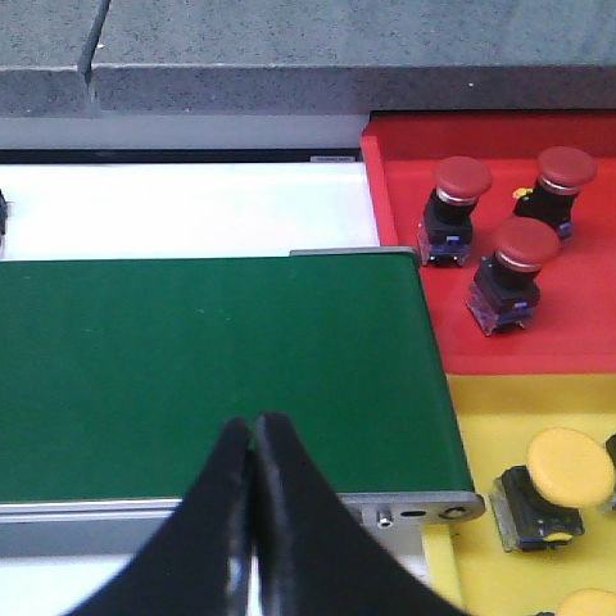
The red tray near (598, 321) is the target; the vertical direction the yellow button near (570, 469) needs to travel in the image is up.
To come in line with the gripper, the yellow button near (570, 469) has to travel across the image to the left.
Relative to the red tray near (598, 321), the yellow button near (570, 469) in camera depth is closer.
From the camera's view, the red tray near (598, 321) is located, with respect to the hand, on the right.
